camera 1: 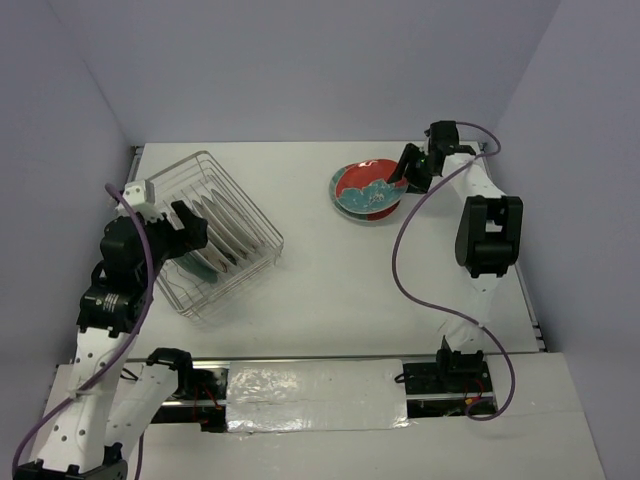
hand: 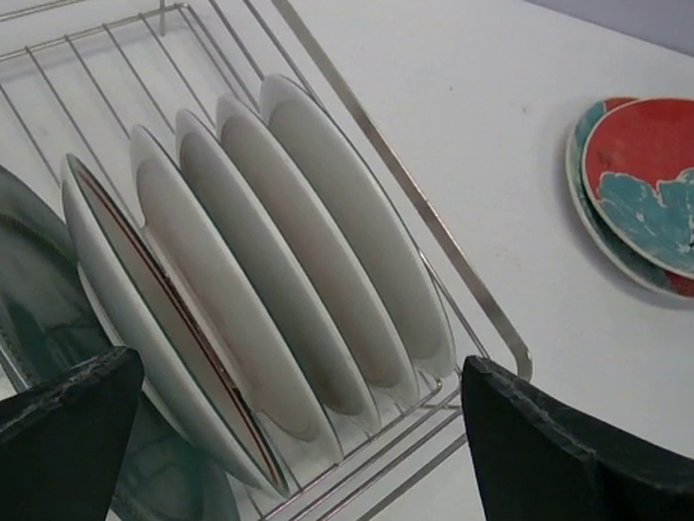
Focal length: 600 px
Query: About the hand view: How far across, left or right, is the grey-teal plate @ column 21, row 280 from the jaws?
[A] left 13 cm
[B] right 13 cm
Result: A
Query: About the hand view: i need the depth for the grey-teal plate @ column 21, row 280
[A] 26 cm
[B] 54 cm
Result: A
